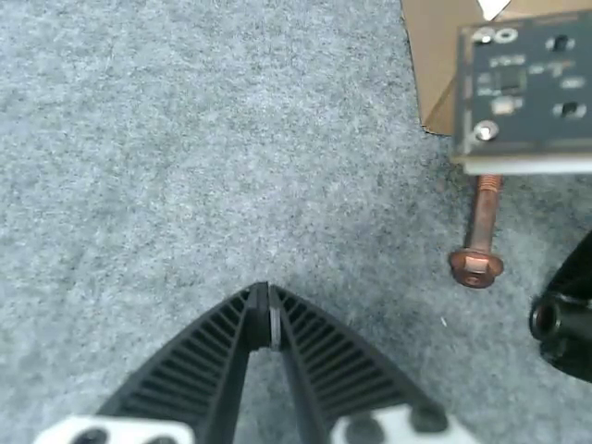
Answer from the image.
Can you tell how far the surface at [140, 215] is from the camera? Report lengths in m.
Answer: It's 0.176 m away.
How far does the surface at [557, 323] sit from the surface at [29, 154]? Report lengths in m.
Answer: Roughly 0.229 m in a straight line.
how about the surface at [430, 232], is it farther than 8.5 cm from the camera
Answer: yes
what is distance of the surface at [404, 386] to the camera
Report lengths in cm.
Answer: I'd say 8.5 cm.
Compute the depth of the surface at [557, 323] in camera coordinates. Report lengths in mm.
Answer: Approximately 164 mm.
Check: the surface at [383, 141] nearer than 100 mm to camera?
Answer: no
